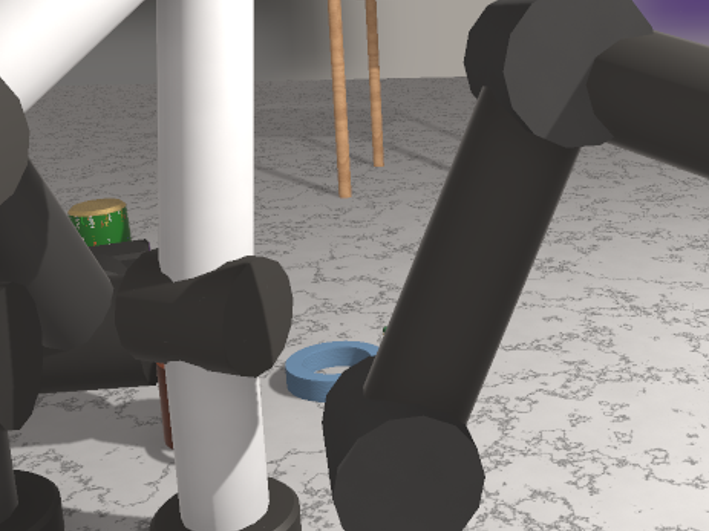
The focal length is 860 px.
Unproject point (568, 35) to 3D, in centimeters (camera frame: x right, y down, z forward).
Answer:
(10.6, -11.4, 41.5)

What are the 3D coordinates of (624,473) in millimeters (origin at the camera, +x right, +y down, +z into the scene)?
(231, 179, 738)

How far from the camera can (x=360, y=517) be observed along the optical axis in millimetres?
476

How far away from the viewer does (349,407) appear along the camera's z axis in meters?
0.501

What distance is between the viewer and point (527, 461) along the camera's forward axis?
0.771 m

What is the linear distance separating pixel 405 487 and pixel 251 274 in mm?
192

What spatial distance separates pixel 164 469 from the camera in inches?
32.02

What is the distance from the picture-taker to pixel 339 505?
47.3cm

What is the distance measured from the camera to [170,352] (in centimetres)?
60.5

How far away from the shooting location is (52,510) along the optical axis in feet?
2.294

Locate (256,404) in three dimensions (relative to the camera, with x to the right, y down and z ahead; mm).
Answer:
(-69, 99, 640)

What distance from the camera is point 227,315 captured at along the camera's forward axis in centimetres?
57.6

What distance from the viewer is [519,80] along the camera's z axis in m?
0.419
